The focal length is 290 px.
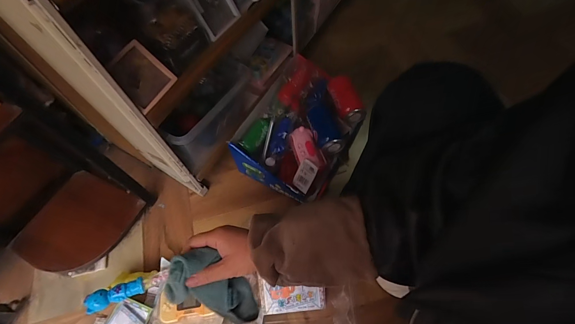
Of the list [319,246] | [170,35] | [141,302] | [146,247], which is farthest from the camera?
[146,247]

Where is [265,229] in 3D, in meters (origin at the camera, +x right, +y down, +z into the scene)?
(-0.028, 0.089, 0.382)

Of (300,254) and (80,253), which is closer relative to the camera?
(300,254)

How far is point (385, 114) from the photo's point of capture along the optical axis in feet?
1.275

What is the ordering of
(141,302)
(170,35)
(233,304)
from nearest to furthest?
(233,304)
(170,35)
(141,302)

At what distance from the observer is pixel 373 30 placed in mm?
1218

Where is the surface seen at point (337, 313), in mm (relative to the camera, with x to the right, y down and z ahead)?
(106, 321, 614)

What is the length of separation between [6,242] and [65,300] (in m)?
0.207

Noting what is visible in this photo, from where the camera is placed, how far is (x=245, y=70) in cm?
70.5

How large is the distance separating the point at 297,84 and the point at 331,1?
406 millimetres

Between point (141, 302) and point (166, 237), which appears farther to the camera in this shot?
point (166, 237)

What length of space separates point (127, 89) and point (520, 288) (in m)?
0.541

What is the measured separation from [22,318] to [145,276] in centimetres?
29.3

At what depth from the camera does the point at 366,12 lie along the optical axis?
3.856 ft

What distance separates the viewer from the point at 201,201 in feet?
2.506

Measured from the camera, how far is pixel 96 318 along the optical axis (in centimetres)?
64.4

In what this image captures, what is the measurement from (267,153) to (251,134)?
6.6 cm

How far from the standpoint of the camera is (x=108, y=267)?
0.698 metres

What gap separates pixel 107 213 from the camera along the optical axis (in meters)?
0.741

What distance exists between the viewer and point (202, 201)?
76.4 centimetres

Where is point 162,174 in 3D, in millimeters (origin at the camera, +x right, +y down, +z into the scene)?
(-348, 36, 809)

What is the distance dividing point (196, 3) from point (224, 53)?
136mm

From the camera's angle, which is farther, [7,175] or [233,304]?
[7,175]
